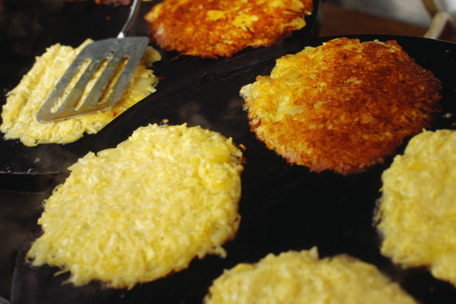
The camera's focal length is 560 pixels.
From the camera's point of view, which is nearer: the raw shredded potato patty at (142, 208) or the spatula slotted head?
the raw shredded potato patty

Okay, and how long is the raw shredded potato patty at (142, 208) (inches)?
approximately 5.6 inches

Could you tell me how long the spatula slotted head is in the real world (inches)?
approximately 4.4 inches

